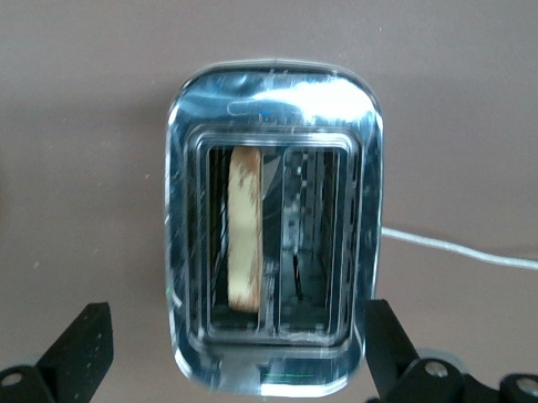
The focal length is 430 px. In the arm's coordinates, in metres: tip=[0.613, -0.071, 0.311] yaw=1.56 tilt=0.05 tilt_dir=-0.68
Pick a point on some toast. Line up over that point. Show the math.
Toast: at (245, 229)
Going straight down, the gripper lands at: (254, 214)
Gap right in the image ≈ -0.007 m
Gap up in the image ≈ -0.011 m
Image right, in the arm's axes = (cos(yaw), sin(yaw)) = (cos(1.56), sin(1.56)) = (0.011, 1.000)
Image up, in the arm's axes = (-sin(yaw), cos(yaw)) = (-1.000, 0.011)
Move = gap right × image right + gap up × image up = -0.007 × (0.011, 1.000) + (-0.011) × (-1.000, 0.011) = (0.011, -0.007) m
Goal = tip + move = (0.613, -0.071) + (0.011, -0.007) = (0.624, -0.078) m
Distance to move = √(0.011² + (-0.007)²) = 0.013 m
Already lined up (within 0.02 m)? 0.013 < 0.02, so yes
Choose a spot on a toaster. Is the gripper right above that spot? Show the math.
Toaster: at (275, 223)
Going straight down, the gripper lands at: (254, 214)
Gap right in the image ≈ 0.013 m
Gap up in the image ≈ -0.013 m
Image right, in the arm's axes = (cos(yaw), sin(yaw)) = (cos(1.56), sin(1.56)) = (0.011, 1.000)
Image up, in the arm's axes = (-sin(yaw), cos(yaw)) = (-1.000, 0.011)
Move = gap right × image right + gap up × image up = 0.013 × (0.011, 1.000) + (-0.013) × (-1.000, 0.011) = (0.013, 0.013) m
Goal = tip + move = (0.613, -0.071) + (0.013, 0.013) = (0.626, -0.058) m
Distance to move = √(0.013² + 0.013²) = 0.018 m
Lined up (within 0.02 m)? 0.018 < 0.02, so yes
